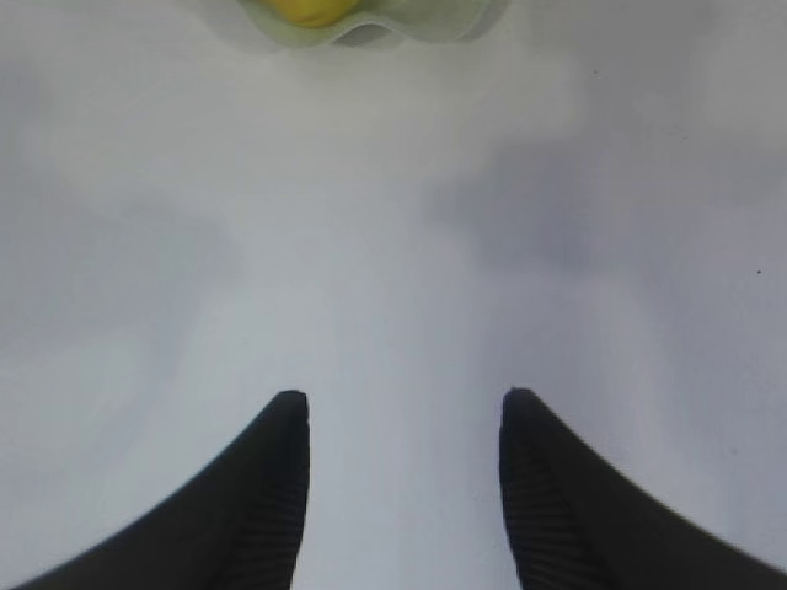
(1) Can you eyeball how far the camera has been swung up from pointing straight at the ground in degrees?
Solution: 5 deg
